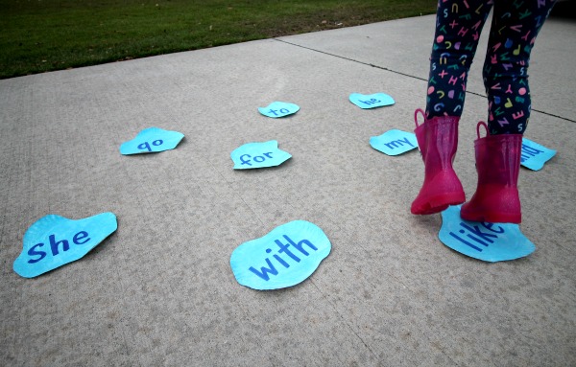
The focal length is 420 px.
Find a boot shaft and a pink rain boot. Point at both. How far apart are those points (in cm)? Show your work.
Boot shaft: pixel (438, 141), depth ≈ 81.4 cm
Pink rain boot: pixel (438, 164), depth ≈ 81.3 cm
Offset in the image plane ≈ 4.5 cm
Depth offset = 81.4 − 81.3 = 0.1 cm
Total distance = √(offset in the image plane² + depth offset²) = √(4.5² + 0.1²) = 4.5 cm
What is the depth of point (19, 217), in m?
0.906
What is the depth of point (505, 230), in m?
0.835
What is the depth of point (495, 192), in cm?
78.5
